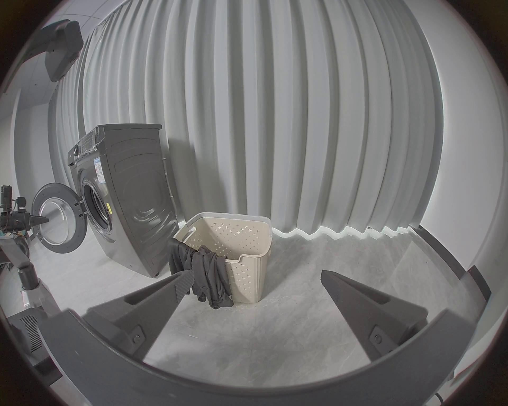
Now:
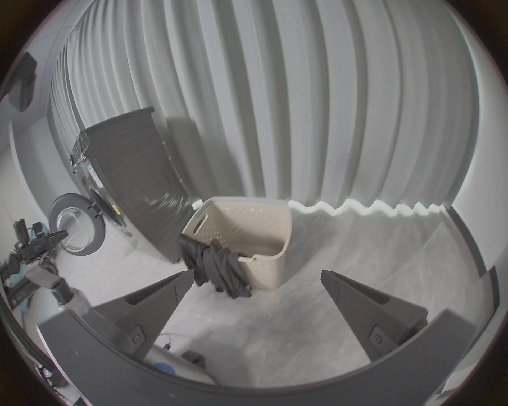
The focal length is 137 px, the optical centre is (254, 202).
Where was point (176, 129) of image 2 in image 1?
[175, 150]
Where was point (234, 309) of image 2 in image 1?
[214, 323]
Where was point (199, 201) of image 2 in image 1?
[183, 221]
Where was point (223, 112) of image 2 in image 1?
[219, 142]
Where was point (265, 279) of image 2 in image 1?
[247, 289]
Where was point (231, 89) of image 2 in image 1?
[229, 125]
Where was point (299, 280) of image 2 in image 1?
[278, 294]
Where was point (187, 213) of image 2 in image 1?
[172, 230]
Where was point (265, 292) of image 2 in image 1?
[246, 306]
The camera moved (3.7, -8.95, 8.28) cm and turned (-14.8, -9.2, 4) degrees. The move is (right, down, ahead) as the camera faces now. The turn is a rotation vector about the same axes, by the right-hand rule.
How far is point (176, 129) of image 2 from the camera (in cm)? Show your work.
Same point in image 1: (175, 150)
Lens distortion: too large to triangulate
Depth ≈ 74.7 cm
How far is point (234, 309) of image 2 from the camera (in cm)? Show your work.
Same point in image 1: (214, 323)
Lens distortion: too large to triangulate
Depth ≈ 52.4 cm
